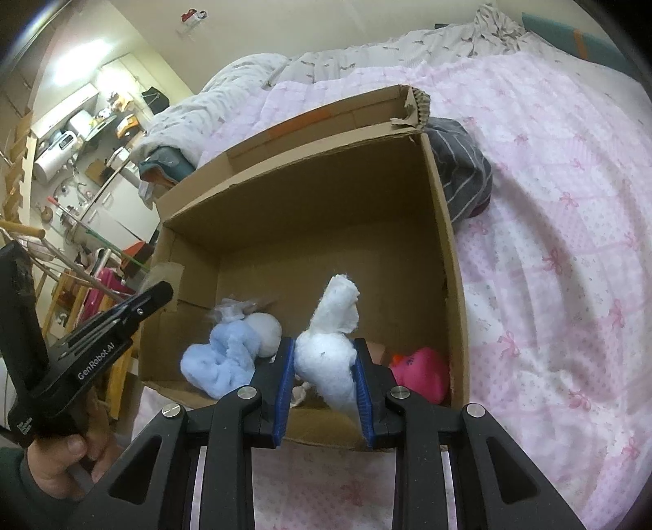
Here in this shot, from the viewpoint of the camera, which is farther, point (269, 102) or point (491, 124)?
point (269, 102)

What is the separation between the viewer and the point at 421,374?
0.152 m

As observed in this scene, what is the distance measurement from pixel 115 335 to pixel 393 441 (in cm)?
15.4

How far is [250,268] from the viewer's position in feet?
0.972

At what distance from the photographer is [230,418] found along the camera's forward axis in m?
0.064

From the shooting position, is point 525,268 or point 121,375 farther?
point 121,375

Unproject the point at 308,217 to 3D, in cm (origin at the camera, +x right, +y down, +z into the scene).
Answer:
(-1.5, -6.4, 23.8)

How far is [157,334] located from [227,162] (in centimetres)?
28.4

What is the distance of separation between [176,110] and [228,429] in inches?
35.99

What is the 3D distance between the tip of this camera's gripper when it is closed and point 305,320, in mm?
114

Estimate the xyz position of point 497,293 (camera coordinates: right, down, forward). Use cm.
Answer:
(15.1, 0.9, 18.1)

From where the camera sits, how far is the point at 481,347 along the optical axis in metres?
0.167

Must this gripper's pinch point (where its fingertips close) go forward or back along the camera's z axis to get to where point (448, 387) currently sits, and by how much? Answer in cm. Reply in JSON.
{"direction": "forward", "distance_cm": 2.1}

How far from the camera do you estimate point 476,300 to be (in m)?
0.186

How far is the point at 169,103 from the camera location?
2132mm

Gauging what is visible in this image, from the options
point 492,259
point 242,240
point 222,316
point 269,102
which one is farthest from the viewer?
point 269,102

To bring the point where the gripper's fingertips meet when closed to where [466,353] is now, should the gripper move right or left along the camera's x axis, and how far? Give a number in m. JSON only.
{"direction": "right", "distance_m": 0.062}

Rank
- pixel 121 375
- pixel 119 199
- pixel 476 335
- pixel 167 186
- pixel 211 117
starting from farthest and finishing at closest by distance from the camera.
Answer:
pixel 119 199 → pixel 121 375 → pixel 211 117 → pixel 167 186 → pixel 476 335

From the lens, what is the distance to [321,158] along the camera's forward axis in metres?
0.162

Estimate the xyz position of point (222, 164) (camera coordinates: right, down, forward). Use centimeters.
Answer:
(-16.1, -18.9, 34.3)

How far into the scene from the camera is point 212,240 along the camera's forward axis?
0.928ft

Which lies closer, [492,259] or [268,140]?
[492,259]

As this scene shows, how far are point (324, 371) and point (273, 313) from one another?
169 millimetres

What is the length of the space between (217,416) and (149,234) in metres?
2.825

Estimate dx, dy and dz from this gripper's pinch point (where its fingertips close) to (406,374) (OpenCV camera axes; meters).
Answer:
(0.057, 0.027, 0.030)

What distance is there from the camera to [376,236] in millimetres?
236

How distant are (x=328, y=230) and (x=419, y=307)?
12.3cm
